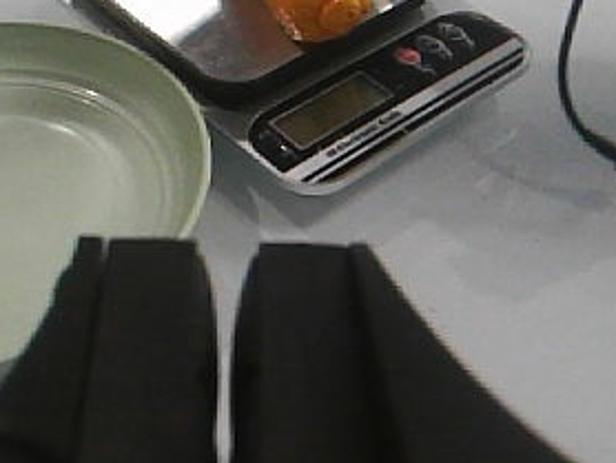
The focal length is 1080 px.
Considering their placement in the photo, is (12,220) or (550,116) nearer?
(12,220)

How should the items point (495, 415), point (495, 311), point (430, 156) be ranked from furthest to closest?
1. point (430, 156)
2. point (495, 311)
3. point (495, 415)

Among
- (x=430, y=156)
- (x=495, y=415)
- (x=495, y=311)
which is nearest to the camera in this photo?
(x=495, y=415)

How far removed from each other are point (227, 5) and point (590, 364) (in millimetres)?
218

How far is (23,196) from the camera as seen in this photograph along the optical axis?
44.9cm

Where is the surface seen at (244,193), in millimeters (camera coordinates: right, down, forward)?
(-27, -16, 462)

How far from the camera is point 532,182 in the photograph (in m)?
0.473

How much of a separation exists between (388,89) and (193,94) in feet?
0.279

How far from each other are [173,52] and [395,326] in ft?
1.267

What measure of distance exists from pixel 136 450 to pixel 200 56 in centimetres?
39.1

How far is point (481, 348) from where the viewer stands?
412mm

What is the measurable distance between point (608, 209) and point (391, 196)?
0.290ft

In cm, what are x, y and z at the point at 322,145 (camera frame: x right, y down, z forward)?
(0.6, -3.5, 44.8)

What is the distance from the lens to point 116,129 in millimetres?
473

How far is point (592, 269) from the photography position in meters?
0.441

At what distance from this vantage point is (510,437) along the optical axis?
8.1cm

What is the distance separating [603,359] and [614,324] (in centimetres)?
1.8

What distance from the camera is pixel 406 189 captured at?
46.7cm

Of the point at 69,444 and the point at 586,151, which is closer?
the point at 69,444

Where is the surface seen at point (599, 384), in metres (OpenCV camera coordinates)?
(0.101, 0.052, 0.404)

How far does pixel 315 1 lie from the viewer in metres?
0.447

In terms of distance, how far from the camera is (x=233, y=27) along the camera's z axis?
0.479 meters

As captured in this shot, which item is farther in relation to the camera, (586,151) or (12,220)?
(586,151)
